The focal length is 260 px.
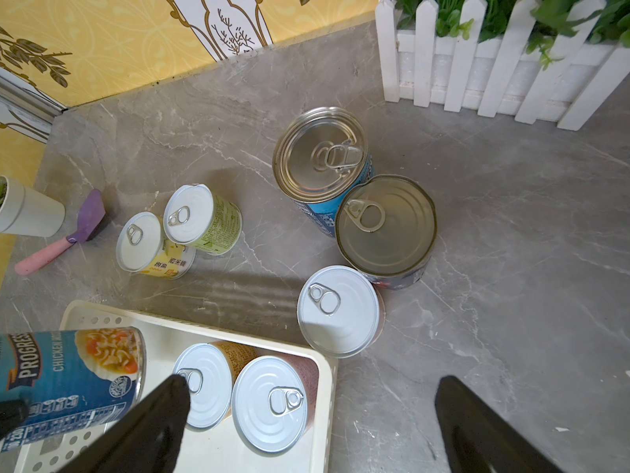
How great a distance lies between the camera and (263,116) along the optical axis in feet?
1.356

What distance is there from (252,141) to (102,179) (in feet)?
1.066

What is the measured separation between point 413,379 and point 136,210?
1.561 ft

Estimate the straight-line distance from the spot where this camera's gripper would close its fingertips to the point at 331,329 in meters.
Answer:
0.149

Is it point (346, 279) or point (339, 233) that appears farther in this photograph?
point (346, 279)

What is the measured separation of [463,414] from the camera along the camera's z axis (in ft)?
0.263

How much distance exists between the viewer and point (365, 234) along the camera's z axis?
0.679 feet

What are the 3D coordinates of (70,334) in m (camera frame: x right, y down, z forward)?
(-0.227, 0.085, 0.239)

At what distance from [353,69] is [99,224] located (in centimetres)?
48.8

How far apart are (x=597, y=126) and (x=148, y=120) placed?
64.9 centimetres

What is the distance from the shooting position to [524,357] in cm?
24.3

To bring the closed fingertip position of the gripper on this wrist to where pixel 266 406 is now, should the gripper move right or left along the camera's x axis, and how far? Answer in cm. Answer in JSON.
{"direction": "left", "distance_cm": 4.2}

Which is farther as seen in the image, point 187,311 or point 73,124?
point 73,124

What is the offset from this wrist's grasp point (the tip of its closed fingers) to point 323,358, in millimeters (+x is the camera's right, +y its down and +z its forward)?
(9, 40, 119)

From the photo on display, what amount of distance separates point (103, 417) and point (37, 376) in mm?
66

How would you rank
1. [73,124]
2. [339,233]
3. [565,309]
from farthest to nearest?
1. [73,124]
2. [565,309]
3. [339,233]

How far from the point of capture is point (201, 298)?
36.2 cm

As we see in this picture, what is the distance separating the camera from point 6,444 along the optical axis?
7.29 inches

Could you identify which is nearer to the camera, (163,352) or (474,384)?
(474,384)

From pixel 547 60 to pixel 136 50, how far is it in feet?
2.016

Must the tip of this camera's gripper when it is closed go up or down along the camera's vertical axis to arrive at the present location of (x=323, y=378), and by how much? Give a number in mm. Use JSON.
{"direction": "down", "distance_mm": 53}

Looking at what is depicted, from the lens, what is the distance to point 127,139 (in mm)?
504

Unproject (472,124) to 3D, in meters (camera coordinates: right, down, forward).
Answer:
(0.180, -0.120, 0.312)

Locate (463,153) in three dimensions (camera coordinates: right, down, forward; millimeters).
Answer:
(167, -88, 307)

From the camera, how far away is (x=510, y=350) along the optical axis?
0.248 m

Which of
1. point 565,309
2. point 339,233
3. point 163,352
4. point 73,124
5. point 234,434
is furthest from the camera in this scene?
point 73,124

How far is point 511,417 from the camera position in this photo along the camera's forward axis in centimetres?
23.5
